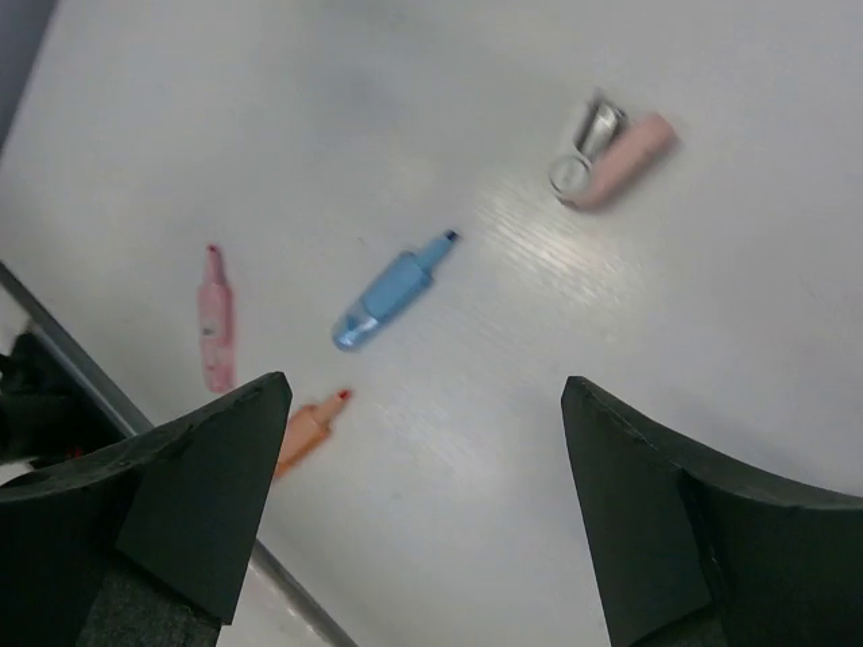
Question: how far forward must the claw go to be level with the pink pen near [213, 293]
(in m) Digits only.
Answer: 0.201

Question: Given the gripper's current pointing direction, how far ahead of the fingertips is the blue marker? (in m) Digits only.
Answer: 0.161

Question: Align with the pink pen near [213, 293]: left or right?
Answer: left

